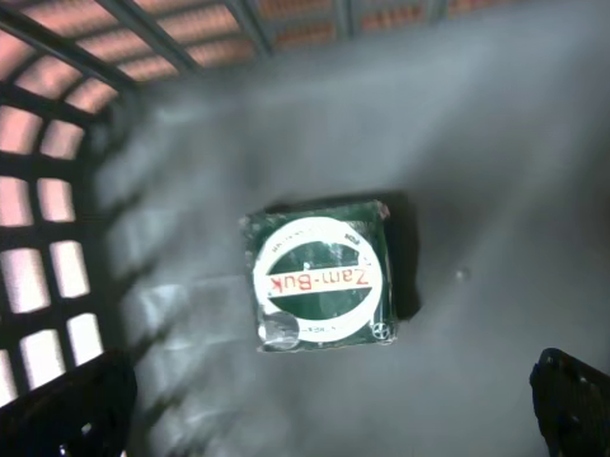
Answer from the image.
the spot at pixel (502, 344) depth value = 0.195 meters.
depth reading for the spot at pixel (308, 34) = 0.174 meters.
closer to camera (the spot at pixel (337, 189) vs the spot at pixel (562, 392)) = The spot at pixel (562, 392).
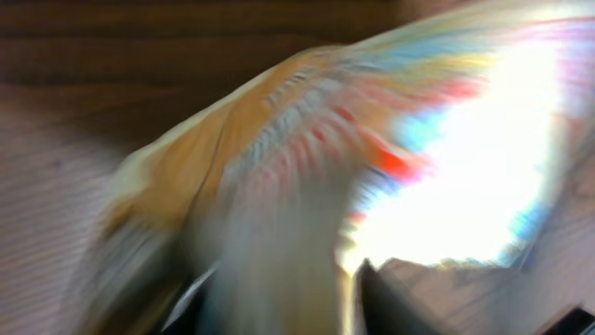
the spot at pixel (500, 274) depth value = 0.299 meters.
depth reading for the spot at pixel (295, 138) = 0.164 meters.
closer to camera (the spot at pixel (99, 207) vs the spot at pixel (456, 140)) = The spot at pixel (99, 207).
